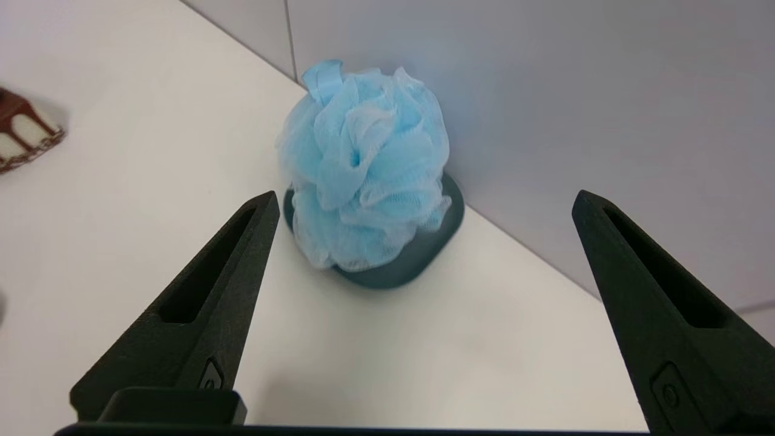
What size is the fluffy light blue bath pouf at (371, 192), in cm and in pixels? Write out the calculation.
Physical size ≈ 12.9 cm
Edge pixels: (349, 74), (385, 263)
Apparent size = sqrt((385 - 349)^2 + (263 - 74)^2) = 192 px
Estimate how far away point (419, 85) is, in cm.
26.5
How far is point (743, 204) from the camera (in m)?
0.205
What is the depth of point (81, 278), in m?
0.303
